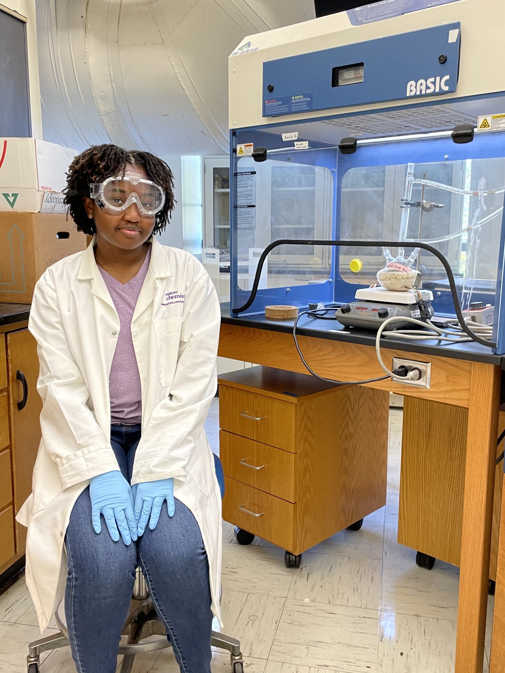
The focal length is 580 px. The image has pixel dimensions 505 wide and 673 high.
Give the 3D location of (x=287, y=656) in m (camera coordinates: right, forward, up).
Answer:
(0.09, 1.57, -0.86)

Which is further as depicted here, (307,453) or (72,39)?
(72,39)

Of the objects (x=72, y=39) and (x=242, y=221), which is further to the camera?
(x=72, y=39)

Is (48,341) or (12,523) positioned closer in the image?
(48,341)

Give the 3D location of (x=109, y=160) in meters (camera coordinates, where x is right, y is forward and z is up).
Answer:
(-0.33, 1.37, 0.41)

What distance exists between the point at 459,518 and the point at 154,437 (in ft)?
3.55

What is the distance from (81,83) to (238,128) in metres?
1.20

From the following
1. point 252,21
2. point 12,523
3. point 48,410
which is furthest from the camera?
point 252,21

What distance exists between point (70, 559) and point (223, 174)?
3.31 metres

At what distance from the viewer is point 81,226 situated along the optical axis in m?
1.54

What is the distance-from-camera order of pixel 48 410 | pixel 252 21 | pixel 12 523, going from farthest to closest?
1. pixel 252 21
2. pixel 12 523
3. pixel 48 410

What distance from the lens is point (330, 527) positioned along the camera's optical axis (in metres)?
2.05

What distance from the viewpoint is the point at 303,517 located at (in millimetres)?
1930

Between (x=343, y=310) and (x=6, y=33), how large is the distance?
203cm

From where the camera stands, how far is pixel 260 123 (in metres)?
1.78

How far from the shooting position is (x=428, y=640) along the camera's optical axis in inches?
64.6

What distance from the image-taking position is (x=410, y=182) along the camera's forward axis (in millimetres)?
1956

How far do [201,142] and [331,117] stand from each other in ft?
4.41

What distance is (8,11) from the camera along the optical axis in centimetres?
253

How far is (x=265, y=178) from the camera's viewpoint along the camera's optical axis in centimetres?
200

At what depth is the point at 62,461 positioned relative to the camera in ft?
4.17

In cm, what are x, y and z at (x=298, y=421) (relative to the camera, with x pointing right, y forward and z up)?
(15, 185, -27)

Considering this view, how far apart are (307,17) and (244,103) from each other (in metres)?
0.87
